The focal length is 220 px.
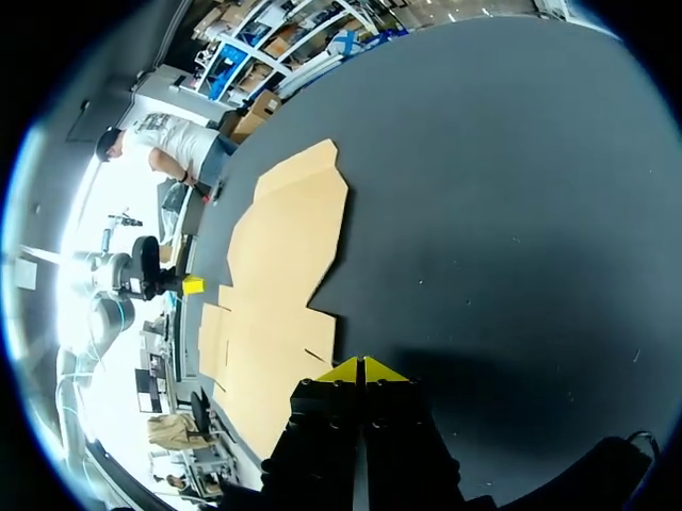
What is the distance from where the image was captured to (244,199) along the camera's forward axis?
0.37 metres

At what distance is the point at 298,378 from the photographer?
18.0cm

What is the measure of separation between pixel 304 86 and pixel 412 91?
2.48 meters

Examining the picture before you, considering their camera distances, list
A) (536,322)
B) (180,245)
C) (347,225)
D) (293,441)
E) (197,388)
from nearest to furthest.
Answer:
(293,441)
(536,322)
(347,225)
(180,245)
(197,388)

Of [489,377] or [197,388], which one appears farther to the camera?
[197,388]

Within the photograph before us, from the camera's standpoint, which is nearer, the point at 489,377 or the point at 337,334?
the point at 489,377

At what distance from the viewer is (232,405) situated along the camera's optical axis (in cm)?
26.2

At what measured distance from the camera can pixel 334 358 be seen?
16.2cm

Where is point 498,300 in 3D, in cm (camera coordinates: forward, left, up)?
(10.2, -7.4, -1.5)

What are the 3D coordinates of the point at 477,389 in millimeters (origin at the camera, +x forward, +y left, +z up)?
(96, -65, -63)

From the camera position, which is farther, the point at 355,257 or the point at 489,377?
the point at 355,257

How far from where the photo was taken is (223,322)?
1.045 feet

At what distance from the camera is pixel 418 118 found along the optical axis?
0.16 meters

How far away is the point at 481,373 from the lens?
0.10 metres

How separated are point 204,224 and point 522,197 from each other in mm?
806

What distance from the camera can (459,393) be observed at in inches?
4.01

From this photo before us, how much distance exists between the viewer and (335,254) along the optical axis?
7.17 inches

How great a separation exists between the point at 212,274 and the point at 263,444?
35.9cm

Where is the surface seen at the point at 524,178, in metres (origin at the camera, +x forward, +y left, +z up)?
(0.099, -0.101, 0.057)

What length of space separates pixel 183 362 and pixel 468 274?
1584 millimetres

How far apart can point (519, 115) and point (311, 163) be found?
0.719ft

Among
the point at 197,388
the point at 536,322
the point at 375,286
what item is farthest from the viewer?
the point at 197,388
